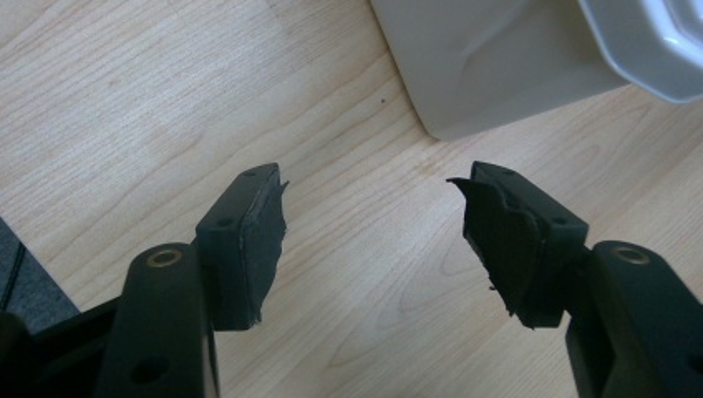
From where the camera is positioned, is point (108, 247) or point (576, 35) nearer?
point (576, 35)

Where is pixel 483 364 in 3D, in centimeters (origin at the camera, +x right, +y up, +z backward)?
(7.6, -9.4, -20.3)

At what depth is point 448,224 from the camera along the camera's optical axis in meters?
0.20

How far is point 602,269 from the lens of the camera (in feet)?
0.23

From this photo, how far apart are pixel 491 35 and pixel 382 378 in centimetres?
17.0

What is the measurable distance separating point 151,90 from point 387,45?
0.12 meters

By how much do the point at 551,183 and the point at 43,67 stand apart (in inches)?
10.65

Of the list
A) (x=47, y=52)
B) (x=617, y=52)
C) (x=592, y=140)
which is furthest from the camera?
(x=592, y=140)

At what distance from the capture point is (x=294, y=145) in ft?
0.61

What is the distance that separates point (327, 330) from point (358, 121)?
0.11 metres

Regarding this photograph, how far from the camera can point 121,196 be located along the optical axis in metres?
0.17

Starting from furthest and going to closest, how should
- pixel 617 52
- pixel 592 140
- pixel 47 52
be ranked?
pixel 592 140, pixel 47 52, pixel 617 52

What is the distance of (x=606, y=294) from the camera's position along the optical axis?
0.07m

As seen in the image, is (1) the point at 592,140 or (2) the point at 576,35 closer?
(2) the point at 576,35

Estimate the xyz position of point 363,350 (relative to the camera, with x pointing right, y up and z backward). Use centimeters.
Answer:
(0.7, -8.1, -19.0)

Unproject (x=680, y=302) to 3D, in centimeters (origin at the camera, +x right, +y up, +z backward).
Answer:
(5.6, -1.8, -6.0)

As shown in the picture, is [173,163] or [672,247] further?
[672,247]

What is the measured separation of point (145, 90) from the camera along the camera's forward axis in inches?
6.74

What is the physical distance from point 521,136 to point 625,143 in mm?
75

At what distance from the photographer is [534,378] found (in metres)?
0.21

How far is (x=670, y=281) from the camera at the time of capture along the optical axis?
0.214ft

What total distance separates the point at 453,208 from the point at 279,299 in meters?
0.11

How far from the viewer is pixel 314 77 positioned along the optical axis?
0.19 metres
